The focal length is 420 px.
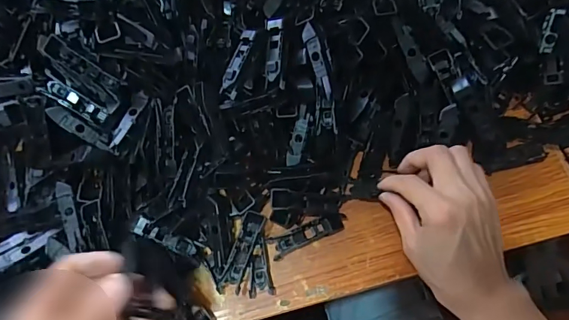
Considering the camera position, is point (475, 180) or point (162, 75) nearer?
point (475, 180)

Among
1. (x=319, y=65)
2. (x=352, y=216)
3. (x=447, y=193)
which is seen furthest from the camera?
(x=352, y=216)

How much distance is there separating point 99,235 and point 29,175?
9.2cm

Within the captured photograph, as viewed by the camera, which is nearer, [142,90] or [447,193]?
[447,193]

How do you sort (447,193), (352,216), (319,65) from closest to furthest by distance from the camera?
1. (447,193)
2. (319,65)
3. (352,216)

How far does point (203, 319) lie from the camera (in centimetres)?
35.6

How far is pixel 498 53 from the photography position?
0.36 m

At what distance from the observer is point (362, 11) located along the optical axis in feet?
1.19

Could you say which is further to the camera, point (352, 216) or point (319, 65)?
point (352, 216)

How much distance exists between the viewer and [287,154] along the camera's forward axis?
378 millimetres

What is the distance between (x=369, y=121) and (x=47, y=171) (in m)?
0.29

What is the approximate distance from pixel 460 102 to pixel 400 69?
6.0 cm

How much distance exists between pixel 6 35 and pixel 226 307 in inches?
11.71

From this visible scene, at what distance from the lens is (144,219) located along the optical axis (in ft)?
1.14

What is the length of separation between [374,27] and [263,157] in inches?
6.11

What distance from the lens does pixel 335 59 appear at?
36.4 cm

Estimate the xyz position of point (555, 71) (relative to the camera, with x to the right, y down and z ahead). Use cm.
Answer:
(24.3, -7.9, 37.2)

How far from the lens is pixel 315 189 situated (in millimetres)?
382

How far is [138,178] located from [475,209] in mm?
284

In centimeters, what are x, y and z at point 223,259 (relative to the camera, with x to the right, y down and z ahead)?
(-5.2, 8.5, 35.3)

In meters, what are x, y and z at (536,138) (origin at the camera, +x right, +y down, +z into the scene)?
(0.240, -0.021, 0.396)

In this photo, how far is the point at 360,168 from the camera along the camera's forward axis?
395 mm

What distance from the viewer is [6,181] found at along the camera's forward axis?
37.9 cm
